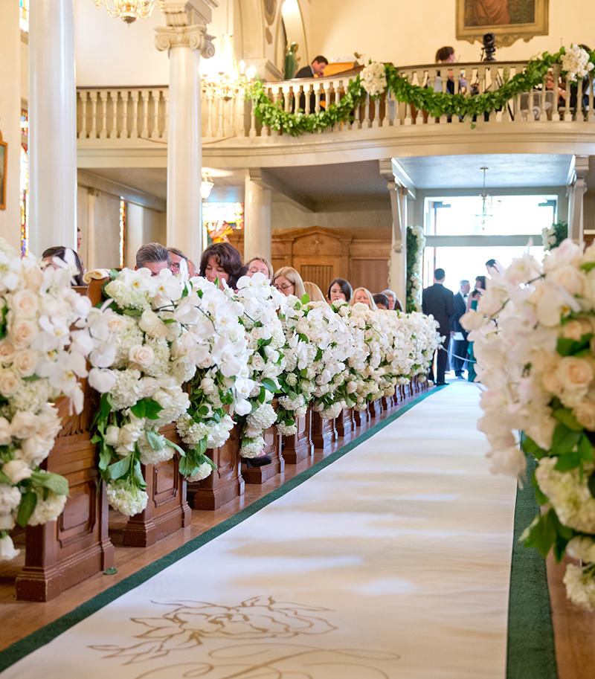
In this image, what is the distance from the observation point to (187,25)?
1086 centimetres

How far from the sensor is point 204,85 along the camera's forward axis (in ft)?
49.6

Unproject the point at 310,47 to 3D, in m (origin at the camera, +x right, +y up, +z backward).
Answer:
(0.29, 6.55, -20.27)

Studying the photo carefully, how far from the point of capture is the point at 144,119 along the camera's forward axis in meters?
15.4

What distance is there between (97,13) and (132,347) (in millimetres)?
15577

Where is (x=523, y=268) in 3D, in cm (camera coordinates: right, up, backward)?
(59, 19, -238)

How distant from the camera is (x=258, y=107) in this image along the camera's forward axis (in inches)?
590

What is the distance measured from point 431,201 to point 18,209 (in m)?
11.1

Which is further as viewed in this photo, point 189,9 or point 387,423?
point 189,9

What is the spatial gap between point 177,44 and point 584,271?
31.7ft

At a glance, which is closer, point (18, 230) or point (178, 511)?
point (178, 511)

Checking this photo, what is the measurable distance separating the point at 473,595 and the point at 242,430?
7.42ft

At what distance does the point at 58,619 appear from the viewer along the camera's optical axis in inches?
119

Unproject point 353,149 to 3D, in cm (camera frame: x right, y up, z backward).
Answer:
(91, 307, -1459)

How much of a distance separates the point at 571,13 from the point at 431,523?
17200mm

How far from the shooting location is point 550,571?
376 cm

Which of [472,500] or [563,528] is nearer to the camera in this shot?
[563,528]

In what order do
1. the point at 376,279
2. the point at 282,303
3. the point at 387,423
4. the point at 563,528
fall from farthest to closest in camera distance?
the point at 376,279, the point at 387,423, the point at 282,303, the point at 563,528

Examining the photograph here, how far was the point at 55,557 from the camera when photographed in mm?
3365

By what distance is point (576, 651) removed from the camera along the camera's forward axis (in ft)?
9.14

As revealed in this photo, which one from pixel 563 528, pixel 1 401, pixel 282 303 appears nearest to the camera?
pixel 563 528

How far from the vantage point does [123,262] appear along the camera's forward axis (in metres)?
18.8

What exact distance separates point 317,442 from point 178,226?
172 inches
